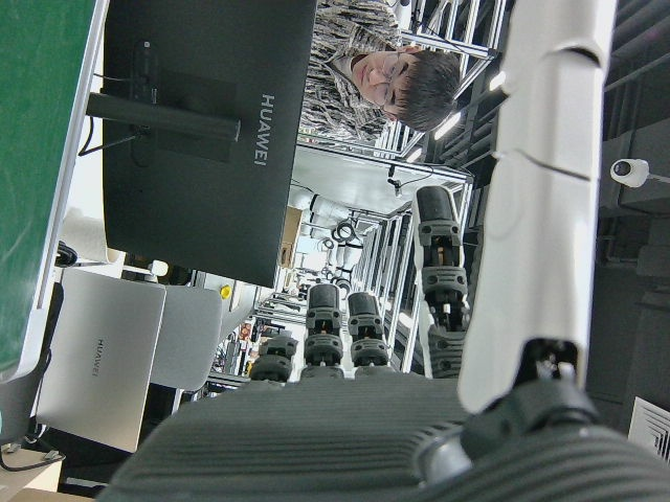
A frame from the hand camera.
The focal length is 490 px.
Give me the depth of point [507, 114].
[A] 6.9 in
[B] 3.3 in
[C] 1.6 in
[B]
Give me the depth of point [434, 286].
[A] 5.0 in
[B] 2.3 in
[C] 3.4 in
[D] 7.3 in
[D]
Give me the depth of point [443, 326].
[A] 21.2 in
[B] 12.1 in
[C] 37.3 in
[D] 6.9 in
[D]
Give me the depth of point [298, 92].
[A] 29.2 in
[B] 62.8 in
[A]
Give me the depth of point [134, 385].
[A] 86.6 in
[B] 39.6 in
[B]
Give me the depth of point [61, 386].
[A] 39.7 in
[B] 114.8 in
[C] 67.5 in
[A]
